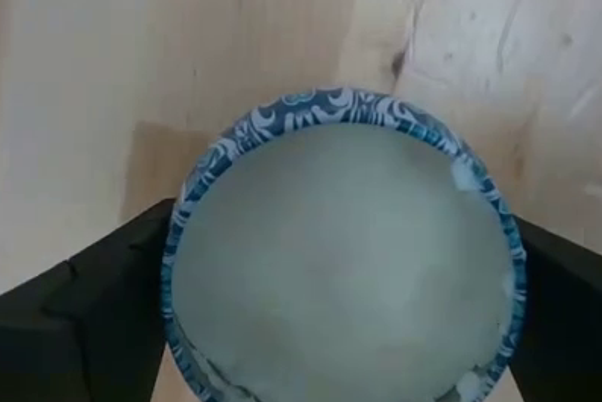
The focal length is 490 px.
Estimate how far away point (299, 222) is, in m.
0.078
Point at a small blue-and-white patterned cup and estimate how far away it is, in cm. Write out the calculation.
Location: (343, 260)
Edge pixels: (164, 248), (523, 248)
Size in the image = 523 − 164 = 359 px
Physical size ≈ 5.7 cm
Depth = focal length × physical size / size in the image = 490 × 5.7 / 359 = 7.8 cm
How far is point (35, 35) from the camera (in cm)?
11.2
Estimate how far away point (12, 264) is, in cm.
12.2
